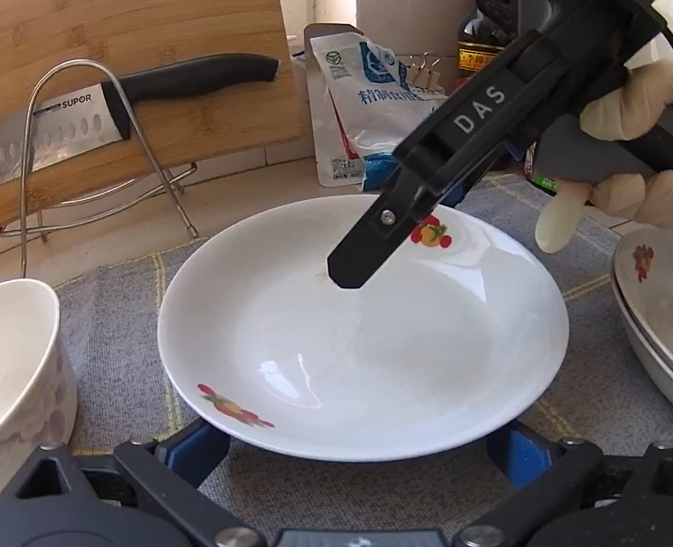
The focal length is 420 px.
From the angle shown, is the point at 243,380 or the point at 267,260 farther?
the point at 267,260

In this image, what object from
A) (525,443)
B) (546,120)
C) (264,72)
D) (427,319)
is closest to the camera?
(525,443)

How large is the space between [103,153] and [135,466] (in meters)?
0.251

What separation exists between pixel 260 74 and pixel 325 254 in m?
0.153

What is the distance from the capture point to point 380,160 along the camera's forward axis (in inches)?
13.41

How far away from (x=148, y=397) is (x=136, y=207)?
0.782 ft

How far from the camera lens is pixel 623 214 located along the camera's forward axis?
0.159 meters

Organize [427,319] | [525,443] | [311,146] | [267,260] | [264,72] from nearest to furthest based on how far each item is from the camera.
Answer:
[525,443], [427,319], [267,260], [264,72], [311,146]

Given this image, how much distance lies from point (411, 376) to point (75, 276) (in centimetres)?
24.7

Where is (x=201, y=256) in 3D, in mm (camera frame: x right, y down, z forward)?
(-63, -9, 189)

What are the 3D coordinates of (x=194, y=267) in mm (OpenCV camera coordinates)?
(-65, -4, 184)

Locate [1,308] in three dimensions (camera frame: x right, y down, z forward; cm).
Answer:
(-16.5, 1.2, 15.5)

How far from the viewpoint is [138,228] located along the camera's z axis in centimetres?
31.7

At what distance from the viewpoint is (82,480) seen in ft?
0.228

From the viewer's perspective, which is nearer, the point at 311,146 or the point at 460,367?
the point at 460,367

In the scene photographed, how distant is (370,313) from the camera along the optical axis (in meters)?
0.195

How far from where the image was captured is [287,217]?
0.741ft

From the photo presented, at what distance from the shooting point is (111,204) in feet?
1.159

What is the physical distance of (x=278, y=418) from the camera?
14.3 cm

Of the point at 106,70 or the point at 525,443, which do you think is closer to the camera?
the point at 525,443

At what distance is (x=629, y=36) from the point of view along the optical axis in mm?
121

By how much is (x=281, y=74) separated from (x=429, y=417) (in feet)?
0.897

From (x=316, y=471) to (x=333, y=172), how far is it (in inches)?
11.15
